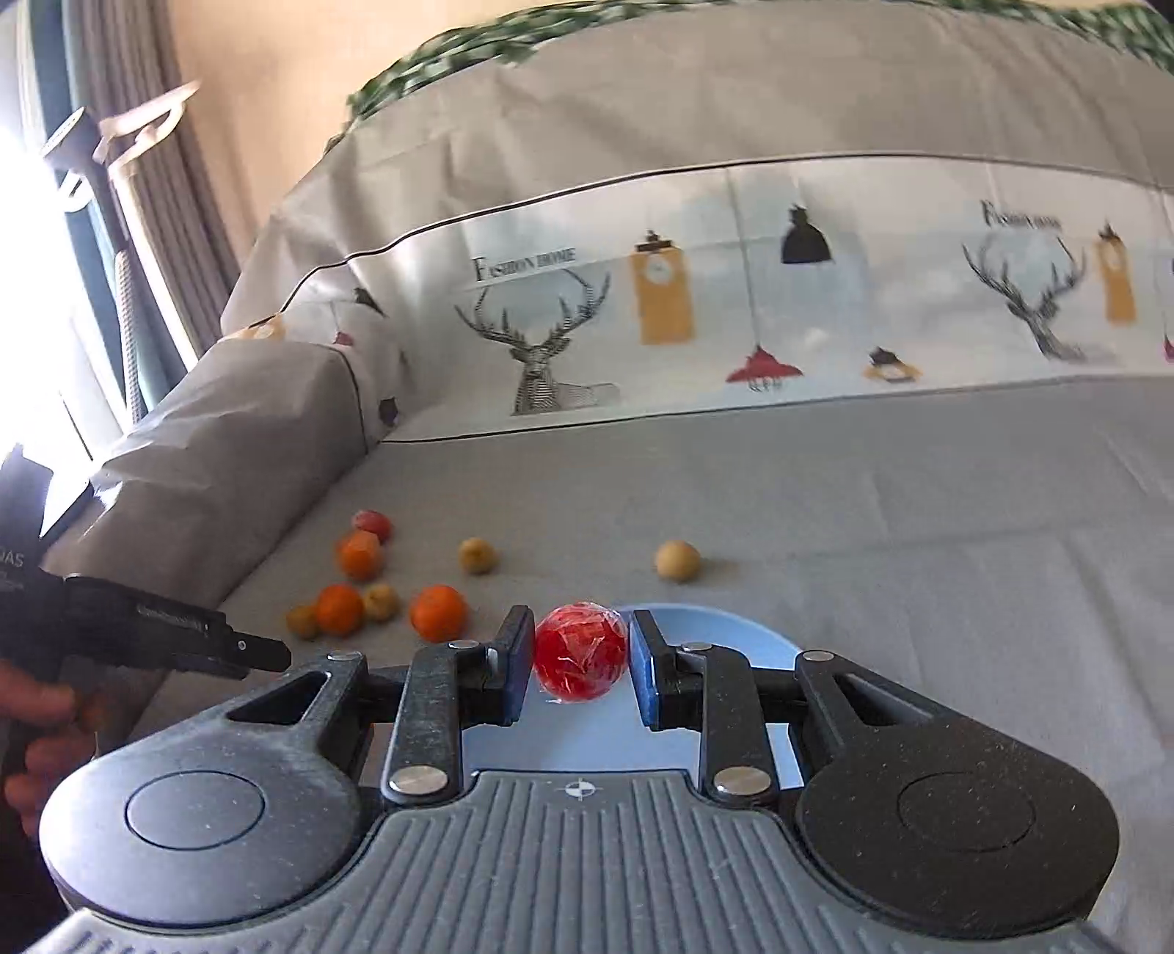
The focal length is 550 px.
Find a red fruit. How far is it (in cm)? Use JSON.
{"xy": [580, 643], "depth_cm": 12.7}
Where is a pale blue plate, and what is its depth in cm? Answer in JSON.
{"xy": [556, 737], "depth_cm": 26.9}
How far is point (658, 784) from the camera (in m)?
0.06
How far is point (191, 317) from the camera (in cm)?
81.5
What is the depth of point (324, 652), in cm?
35.9
